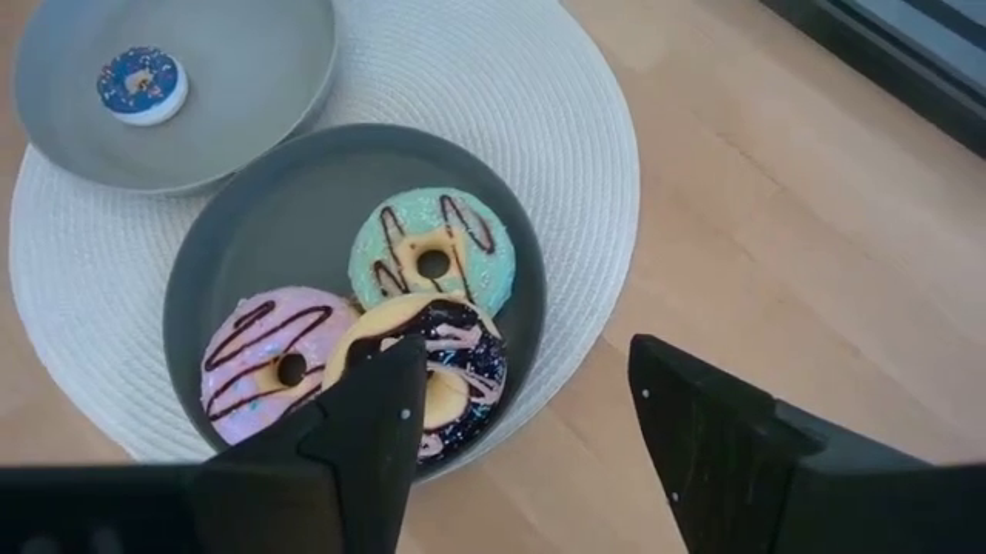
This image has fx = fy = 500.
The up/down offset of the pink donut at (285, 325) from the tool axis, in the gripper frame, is 48 mm down.
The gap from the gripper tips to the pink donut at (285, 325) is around 166 mm.
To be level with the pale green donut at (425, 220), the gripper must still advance 150 mm.
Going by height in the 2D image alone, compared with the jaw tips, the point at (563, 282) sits higher.
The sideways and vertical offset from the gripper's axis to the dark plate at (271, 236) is 135 mm left and 21 mm down.
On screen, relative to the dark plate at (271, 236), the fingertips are lower.
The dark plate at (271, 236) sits 223 mm from the gripper's fingertips.
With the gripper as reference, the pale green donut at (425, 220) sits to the left.
